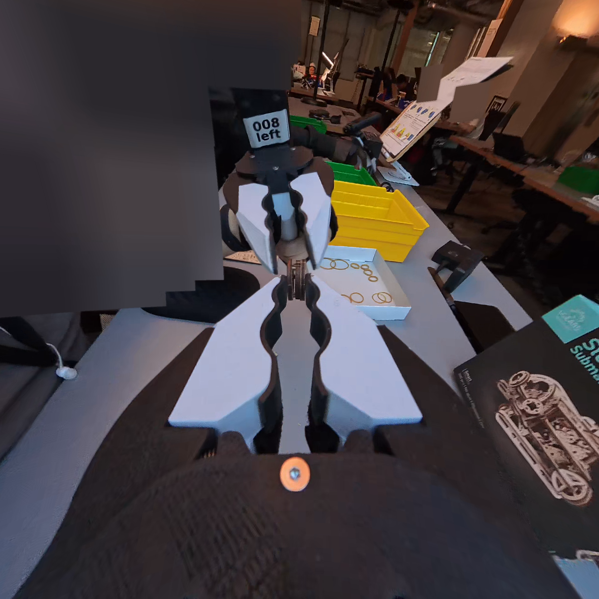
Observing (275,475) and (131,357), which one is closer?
(275,475)

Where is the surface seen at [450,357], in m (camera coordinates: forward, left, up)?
(0.410, -0.246, -0.095)

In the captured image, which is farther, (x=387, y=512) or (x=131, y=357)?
(x=131, y=357)

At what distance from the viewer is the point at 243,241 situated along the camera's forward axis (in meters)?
0.302

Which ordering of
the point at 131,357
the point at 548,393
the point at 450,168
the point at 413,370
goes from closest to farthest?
the point at 413,370, the point at 548,393, the point at 131,357, the point at 450,168

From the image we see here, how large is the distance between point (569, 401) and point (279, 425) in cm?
29.7

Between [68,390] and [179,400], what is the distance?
0.328 metres

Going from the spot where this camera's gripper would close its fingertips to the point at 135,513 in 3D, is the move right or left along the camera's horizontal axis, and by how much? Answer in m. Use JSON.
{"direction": "left", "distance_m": 0.028}

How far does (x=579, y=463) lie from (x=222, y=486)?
0.341 m

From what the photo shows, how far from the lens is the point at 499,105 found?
3.928 m

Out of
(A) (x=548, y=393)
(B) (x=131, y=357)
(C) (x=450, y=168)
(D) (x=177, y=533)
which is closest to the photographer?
(D) (x=177, y=533)

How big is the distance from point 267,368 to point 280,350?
0.298 meters

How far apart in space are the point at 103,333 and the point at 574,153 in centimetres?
304.8

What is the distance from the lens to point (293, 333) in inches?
15.67

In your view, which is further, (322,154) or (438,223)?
(322,154)

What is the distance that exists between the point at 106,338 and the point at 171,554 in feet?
1.269

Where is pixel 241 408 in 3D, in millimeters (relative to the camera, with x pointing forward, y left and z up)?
(67, 15, -29)

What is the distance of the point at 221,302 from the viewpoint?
0.396 m

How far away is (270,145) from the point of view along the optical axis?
0.243m

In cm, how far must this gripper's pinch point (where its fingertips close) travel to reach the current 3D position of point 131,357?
29.3

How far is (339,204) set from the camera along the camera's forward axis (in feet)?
2.252

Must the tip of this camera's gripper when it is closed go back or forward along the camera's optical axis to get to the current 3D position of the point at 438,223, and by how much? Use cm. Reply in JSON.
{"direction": "forward", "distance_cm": 69.1}

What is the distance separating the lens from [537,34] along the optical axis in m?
4.830

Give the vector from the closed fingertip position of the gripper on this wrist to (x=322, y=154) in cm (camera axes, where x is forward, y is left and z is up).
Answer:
(74.9, -8.5, 50.8)

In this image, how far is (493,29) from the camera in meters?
3.587

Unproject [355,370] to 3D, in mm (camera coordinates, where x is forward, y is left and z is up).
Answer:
(77, -17, -22)

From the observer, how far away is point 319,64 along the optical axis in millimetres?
2021
